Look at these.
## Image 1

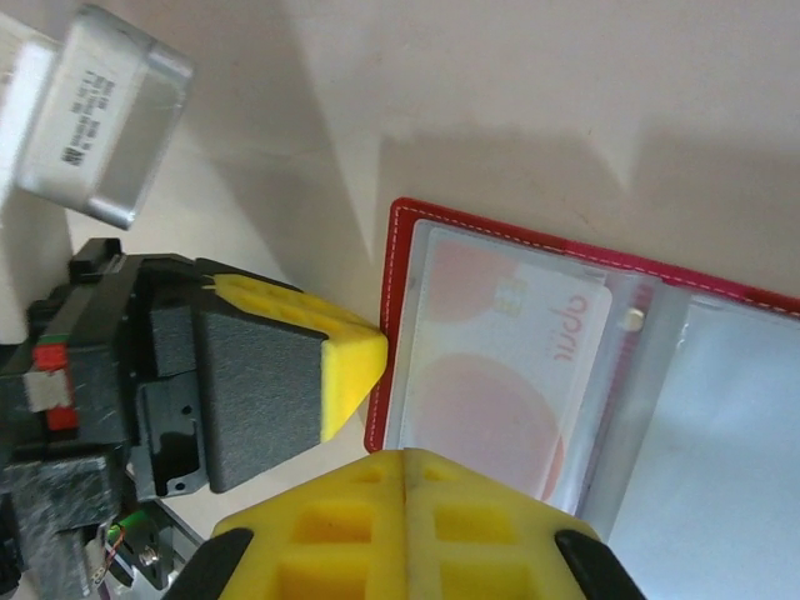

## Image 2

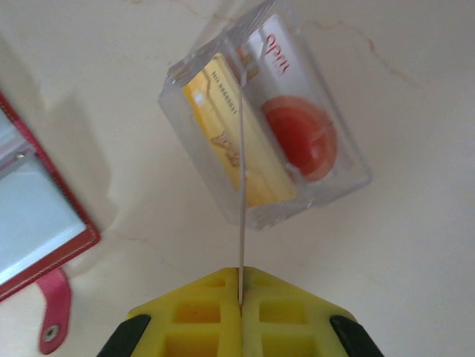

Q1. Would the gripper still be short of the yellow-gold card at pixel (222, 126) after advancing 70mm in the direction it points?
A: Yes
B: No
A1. A

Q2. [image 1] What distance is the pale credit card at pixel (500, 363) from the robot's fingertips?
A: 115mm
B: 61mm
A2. B

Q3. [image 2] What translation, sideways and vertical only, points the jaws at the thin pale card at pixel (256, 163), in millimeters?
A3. right: 9mm, up: 6mm

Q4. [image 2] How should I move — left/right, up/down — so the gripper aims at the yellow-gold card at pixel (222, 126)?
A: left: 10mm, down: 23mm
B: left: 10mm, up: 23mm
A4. B

